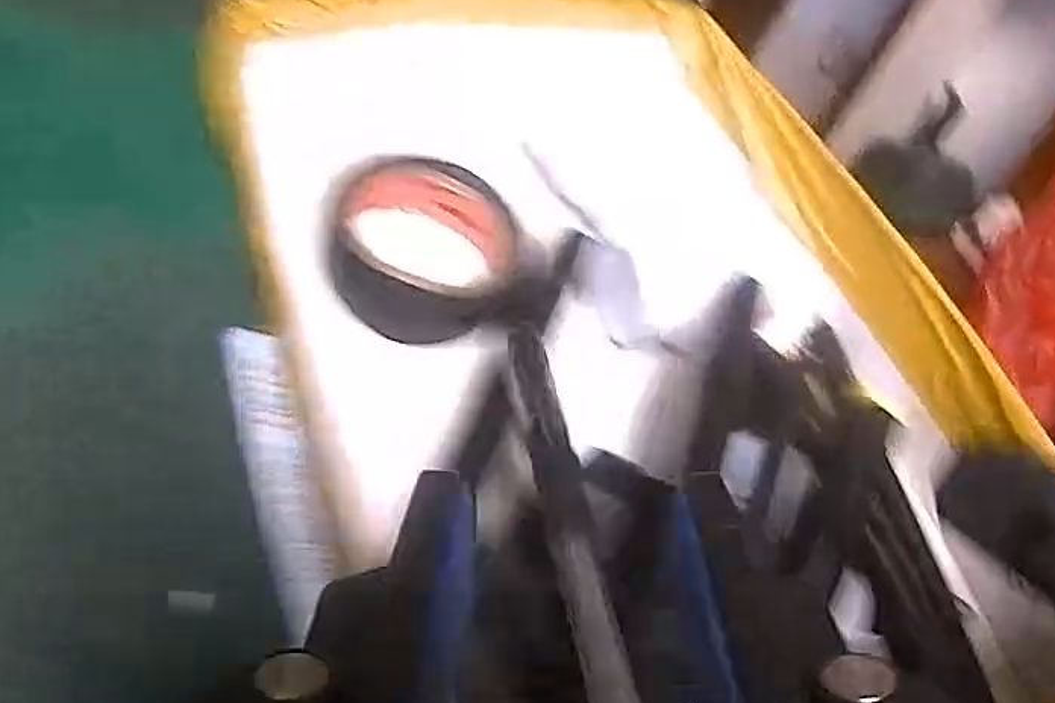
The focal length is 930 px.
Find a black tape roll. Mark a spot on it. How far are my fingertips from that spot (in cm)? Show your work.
Where the fingertips would meet: pixel (564, 497), depth ≈ 13.1 cm
Black tape roll: pixel (408, 299), depth ≈ 24.8 cm
Forward = object depth − fingertip depth = 24.8 − 13.1 = 11.7 cm
Right of the fingertips ≈ -4.2 cm
Down from the fingertips ≈ -2.3 cm
Distance = √(forward² + right² + down²) = √(11.7² + (-4.2)² + (-2.3)²) = 12.6 cm
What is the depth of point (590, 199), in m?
0.30
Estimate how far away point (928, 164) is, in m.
1.34
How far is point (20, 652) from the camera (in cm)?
15.7
